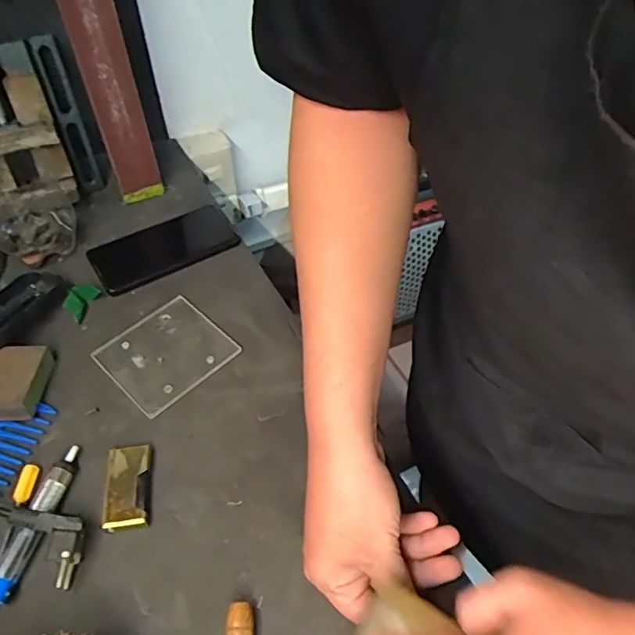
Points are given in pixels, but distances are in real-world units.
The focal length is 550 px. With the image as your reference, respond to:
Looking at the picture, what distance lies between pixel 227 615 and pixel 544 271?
12.57 inches

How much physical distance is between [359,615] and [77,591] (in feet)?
0.699

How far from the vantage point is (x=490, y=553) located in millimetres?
577

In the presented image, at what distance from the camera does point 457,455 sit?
2.018ft

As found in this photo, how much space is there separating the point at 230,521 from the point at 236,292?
0.255 metres

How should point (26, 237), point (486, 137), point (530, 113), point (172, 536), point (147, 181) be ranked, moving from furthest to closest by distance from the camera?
point (147, 181) > point (26, 237) > point (172, 536) > point (486, 137) > point (530, 113)

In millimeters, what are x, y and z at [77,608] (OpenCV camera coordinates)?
(-178, 216, 406)

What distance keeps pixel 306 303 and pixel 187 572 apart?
23.1 centimetres

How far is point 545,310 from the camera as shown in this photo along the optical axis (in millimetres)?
285

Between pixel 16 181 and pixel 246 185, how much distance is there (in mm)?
323

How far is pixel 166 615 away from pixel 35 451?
18.9 centimetres

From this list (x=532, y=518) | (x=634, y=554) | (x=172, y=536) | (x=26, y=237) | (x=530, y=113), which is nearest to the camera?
(x=530, y=113)

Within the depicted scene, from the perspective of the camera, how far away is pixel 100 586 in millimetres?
416

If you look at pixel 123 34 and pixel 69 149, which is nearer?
pixel 123 34

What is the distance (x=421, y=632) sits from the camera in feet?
1.095

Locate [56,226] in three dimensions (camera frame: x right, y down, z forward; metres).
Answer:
(-0.293, -0.102, 0.613)

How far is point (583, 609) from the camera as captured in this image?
0.302m

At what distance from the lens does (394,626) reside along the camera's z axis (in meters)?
0.345

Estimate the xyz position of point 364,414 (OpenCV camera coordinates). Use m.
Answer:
(0.033, 0.068, 0.383)

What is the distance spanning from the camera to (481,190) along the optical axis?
27.0 cm

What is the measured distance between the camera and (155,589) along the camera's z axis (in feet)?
1.363

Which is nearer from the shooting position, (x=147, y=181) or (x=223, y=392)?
(x=223, y=392)

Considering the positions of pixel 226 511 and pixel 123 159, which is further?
pixel 123 159
